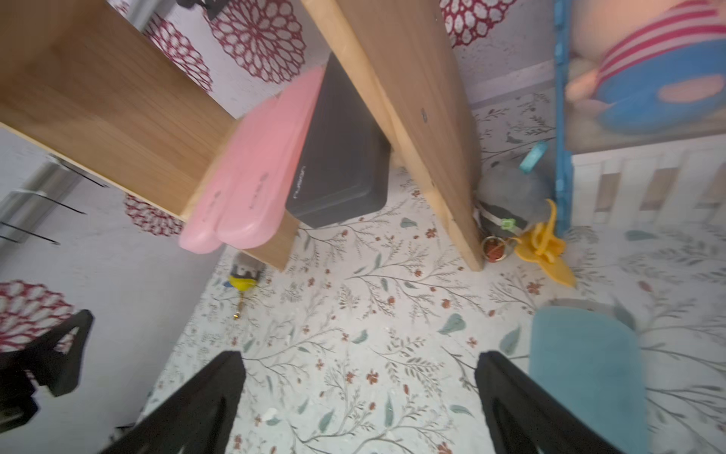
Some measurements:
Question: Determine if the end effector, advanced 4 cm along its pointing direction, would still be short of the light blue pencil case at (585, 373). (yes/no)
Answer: Yes.

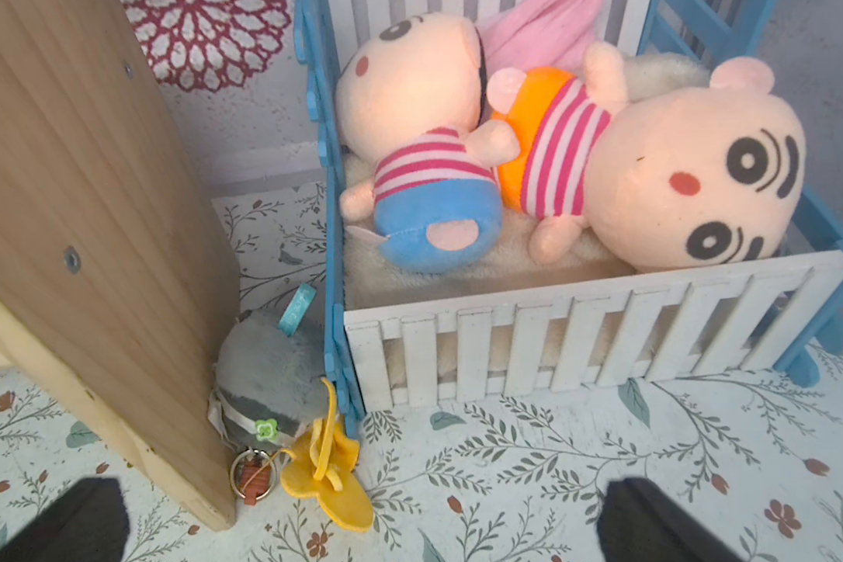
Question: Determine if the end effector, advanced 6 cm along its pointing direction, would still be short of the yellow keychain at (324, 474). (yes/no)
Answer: Yes.

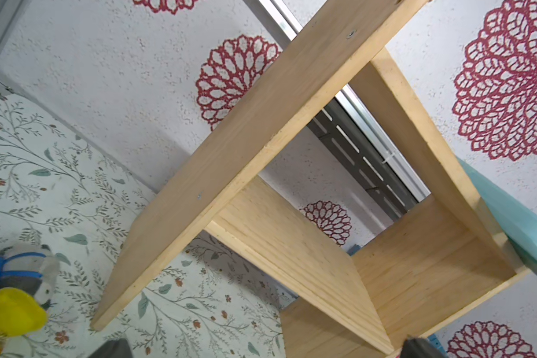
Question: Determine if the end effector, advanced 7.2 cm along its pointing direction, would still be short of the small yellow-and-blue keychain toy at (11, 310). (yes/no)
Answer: Yes.

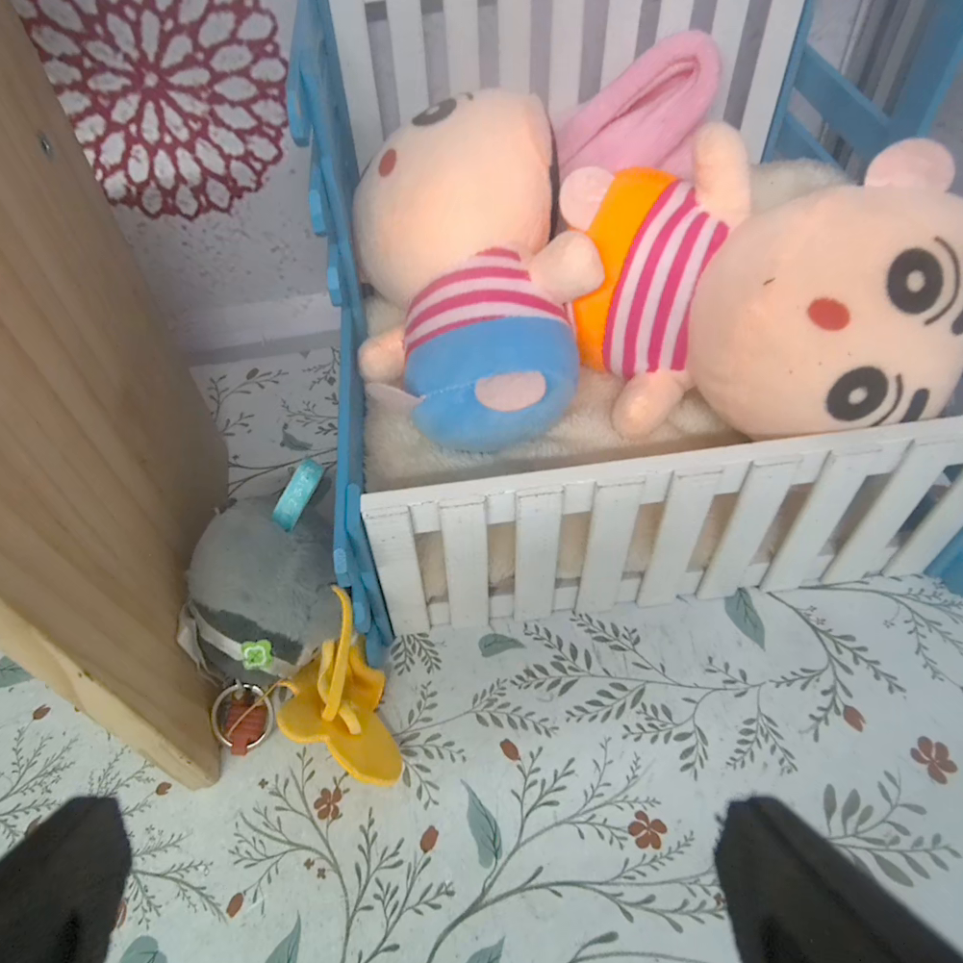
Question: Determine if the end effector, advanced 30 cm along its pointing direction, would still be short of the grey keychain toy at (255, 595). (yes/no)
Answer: No.

